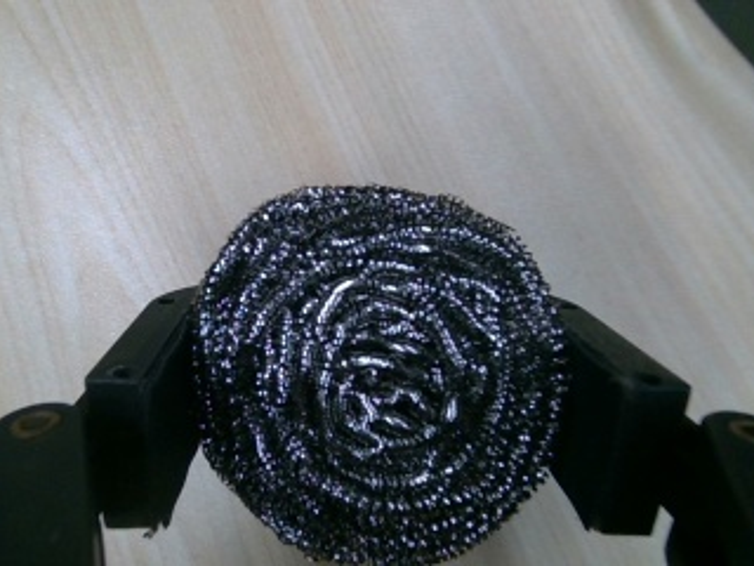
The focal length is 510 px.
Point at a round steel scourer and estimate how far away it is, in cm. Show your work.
Position in the image: (380, 331)
Edge pixels: (199, 374), (564, 374)
Size in pixels = 564 - 199 = 365 px
True size ≈ 5.6 cm
Distance = focal length × true size / size in pixels = 510 × 5.6 / 365 = 7.8 cm
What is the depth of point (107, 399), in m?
0.067
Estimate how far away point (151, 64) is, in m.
0.133
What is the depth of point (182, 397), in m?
0.080
